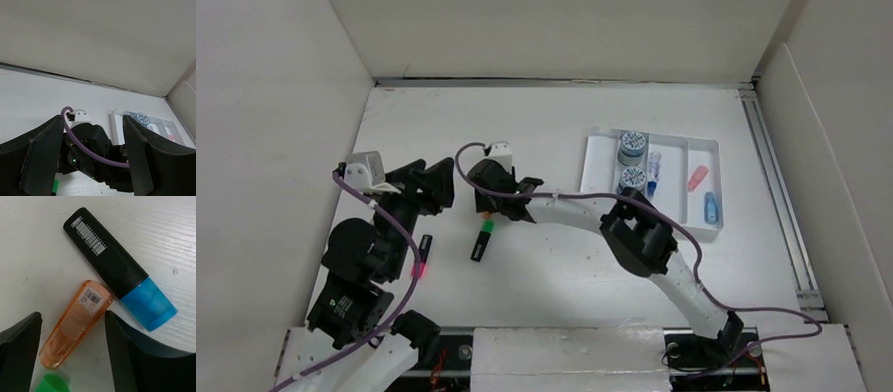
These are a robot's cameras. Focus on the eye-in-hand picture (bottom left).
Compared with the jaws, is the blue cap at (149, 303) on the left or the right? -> right
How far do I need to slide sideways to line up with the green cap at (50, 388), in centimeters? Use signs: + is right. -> -1.9
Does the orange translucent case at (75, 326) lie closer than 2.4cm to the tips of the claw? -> yes
